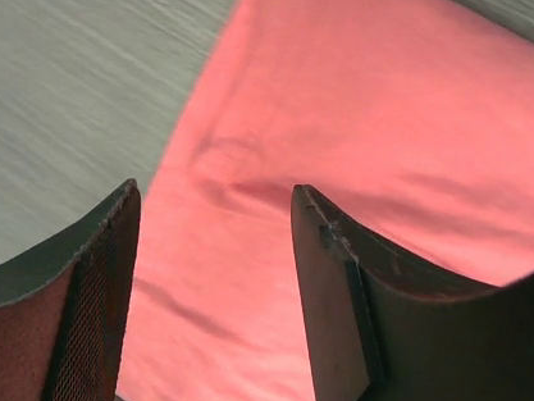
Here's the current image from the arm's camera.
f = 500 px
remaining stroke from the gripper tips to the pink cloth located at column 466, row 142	5.1 cm
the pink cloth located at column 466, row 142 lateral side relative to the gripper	right
